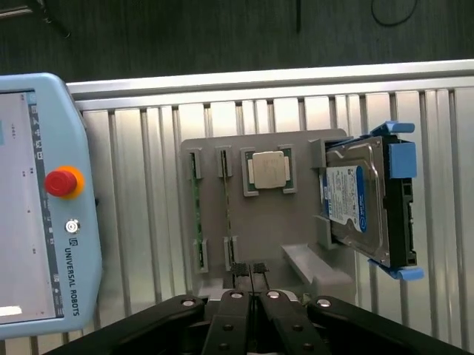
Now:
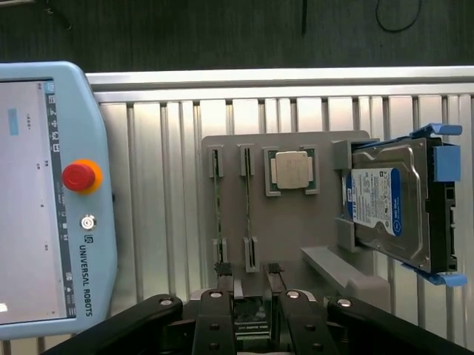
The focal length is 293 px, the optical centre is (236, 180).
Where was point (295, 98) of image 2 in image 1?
[272, 99]
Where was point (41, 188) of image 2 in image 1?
[27, 195]
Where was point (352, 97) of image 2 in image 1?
[329, 96]
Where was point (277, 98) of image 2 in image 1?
[254, 100]
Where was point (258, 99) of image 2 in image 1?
[235, 101]
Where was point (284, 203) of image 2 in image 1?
[262, 202]
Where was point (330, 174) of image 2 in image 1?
[308, 173]
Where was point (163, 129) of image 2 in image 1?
[144, 134]
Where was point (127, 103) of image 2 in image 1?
[109, 110]
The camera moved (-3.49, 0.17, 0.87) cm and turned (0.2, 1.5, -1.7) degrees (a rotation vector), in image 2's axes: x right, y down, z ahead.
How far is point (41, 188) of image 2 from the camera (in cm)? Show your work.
Match in image 1: (27, 195)
Lens distortion: small
With the camera's turn undone = (27, 195) rotated by (-0.2, -1.5, 1.7) degrees = (15, 190)
Parallax in x = 15 - 41 = -26 px
Pixels from centre = 15 - 236 = -221 px
Depth = (focal length * move right - pixels from centre * move ahead) / parallax = (293 * (-3.49) - (-221) * 0.87) / (-26) = (-1022.57 - (-192.27)) / (-26) = -830.3 / (-26) = 31.9 cm
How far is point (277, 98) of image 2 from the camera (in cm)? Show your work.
Match in image 1: (254, 100)
Lens distortion: small
With the camera's turn undone = (254, 100) rotated by (-0.2, -1.5, 1.7) degrees = (249, 102)
Parallax in x = 249 - 277 = -28 px
Pixels from centre = 249 - 236 = 13 px
Depth = (focal length * move right - pixels from centre * move ahead) / parallax = (293 * (-3.49) - 13 * 0.87) / (-28) = (-1022.57 - 11.31) / (-28) = -1033.88 / (-28) = 36.9 cm
